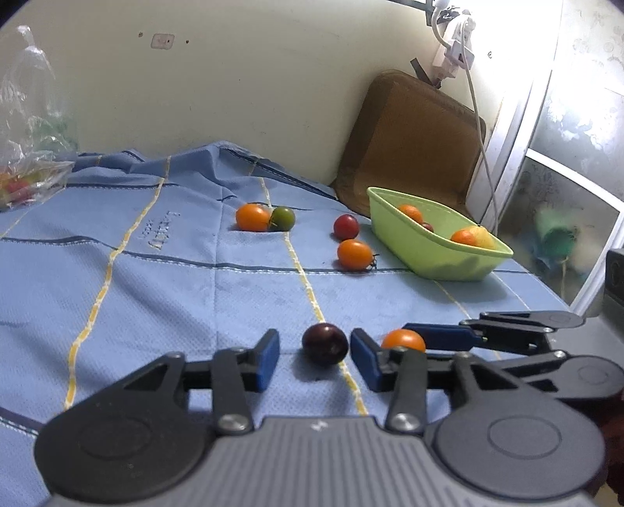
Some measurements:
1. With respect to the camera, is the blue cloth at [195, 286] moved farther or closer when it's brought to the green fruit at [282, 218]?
farther
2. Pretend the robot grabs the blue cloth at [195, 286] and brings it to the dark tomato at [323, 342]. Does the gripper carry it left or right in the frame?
right
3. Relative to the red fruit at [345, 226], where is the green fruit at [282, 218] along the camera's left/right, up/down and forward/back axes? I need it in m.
left by 0.067 metres, up by 0.004 metres and back by 0.024 metres
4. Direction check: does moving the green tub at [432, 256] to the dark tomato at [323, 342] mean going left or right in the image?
left
